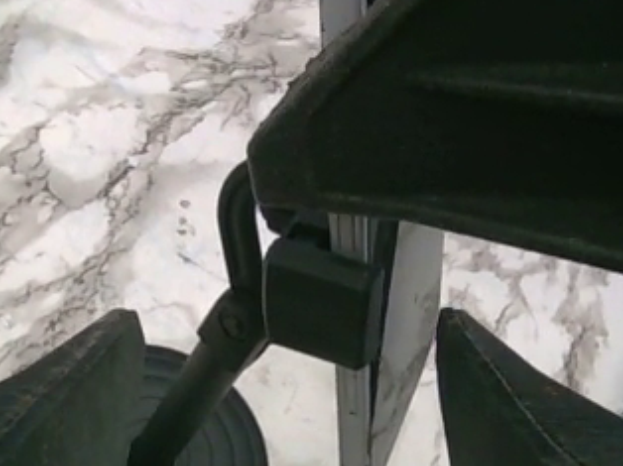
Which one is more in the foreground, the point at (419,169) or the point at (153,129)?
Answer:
the point at (419,169)
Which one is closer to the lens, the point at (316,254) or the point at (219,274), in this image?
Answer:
the point at (316,254)
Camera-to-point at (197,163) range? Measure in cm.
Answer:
44.9 cm
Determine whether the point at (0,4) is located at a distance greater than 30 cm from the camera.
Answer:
yes
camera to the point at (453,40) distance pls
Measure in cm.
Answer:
10.9 cm
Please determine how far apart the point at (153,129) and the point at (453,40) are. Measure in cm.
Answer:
36.0 cm
